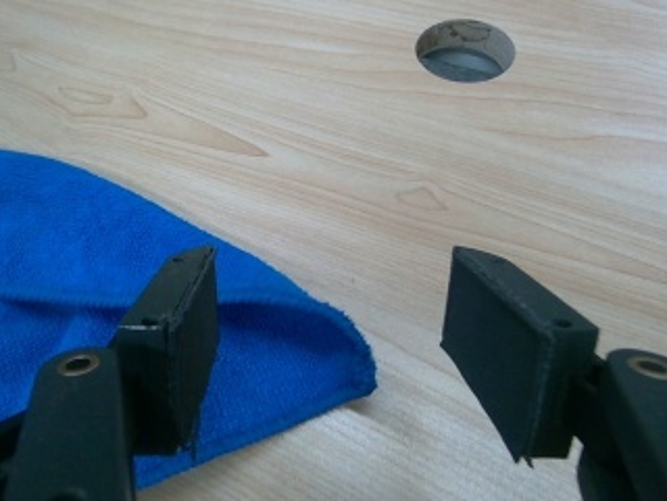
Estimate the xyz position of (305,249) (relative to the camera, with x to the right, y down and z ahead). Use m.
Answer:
(-0.012, 0.000, 0.186)

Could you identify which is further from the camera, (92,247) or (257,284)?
(92,247)

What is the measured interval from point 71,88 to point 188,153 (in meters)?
0.091

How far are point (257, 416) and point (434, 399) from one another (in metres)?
0.060

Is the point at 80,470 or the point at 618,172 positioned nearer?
the point at 80,470

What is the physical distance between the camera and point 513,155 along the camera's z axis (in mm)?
207

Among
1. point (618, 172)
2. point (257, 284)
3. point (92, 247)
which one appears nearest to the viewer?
point (257, 284)

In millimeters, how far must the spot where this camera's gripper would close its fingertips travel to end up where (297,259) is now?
73

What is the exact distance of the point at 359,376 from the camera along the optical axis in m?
0.157

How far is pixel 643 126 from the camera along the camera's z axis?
21.3 cm

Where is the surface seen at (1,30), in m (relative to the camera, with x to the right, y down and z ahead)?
(-0.211, -0.140, 0.268)

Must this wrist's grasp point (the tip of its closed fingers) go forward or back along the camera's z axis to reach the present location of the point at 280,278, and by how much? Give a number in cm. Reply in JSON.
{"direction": "forward", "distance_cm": 4.1}

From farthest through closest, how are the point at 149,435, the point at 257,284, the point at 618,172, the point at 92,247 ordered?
the point at 618,172
the point at 92,247
the point at 257,284
the point at 149,435

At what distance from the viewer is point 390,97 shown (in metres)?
0.227

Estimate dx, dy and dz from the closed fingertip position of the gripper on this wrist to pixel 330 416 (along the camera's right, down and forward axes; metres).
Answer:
(0.000, 0.050, 0.042)

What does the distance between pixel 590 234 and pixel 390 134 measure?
0.305 feet

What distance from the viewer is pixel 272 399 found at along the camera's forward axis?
15.5cm

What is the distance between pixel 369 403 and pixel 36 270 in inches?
5.43

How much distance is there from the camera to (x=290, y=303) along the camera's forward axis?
0.136 metres

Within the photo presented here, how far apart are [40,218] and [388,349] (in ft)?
0.496

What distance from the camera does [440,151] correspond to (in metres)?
0.210

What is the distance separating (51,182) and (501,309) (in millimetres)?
187

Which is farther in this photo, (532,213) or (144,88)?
(144,88)

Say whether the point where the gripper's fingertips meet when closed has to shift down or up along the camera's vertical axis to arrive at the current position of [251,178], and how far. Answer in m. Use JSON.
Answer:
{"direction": "up", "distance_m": 0.039}

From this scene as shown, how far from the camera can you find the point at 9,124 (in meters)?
0.227

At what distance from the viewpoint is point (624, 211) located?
7.56 inches

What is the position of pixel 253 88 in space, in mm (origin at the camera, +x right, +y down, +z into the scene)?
(-42, -84, 233)
